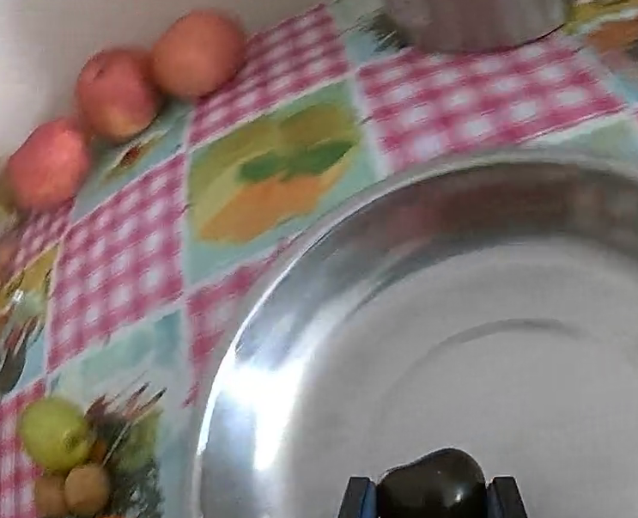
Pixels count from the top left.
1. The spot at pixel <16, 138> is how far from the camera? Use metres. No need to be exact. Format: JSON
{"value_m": 0.45}
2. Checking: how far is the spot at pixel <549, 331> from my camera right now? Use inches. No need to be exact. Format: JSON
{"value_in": 7}
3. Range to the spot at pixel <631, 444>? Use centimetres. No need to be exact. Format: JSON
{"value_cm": 15}
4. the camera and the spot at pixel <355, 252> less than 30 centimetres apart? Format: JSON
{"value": true}
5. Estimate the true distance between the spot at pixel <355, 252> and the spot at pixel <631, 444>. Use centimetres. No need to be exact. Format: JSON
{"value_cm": 13}
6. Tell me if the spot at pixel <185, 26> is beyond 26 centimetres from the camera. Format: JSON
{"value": true}
